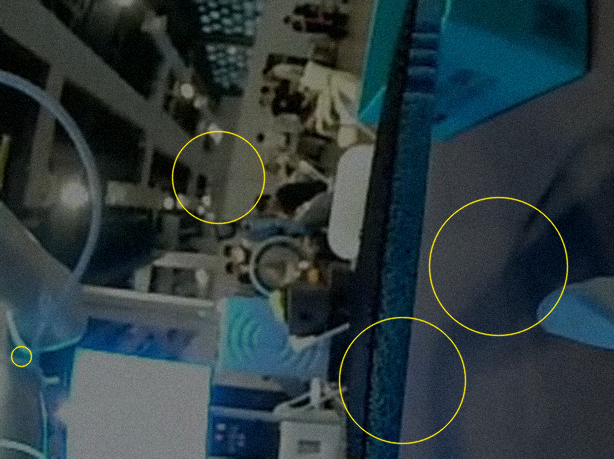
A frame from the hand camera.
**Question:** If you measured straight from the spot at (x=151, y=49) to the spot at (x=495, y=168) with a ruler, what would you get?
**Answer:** About 7.78 m

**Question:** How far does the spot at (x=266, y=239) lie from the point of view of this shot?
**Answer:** About 3.50 m

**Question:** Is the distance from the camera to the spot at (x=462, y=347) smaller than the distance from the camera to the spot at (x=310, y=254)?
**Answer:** Yes

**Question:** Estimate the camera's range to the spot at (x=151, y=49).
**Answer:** About 7.10 m

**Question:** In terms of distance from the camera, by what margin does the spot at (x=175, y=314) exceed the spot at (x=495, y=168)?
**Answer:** About 5.41 m

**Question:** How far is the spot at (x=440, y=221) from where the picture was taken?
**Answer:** About 0.67 m

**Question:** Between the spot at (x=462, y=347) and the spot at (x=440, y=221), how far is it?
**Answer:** About 0.21 m

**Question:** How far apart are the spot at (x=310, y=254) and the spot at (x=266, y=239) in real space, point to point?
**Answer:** About 0.36 m

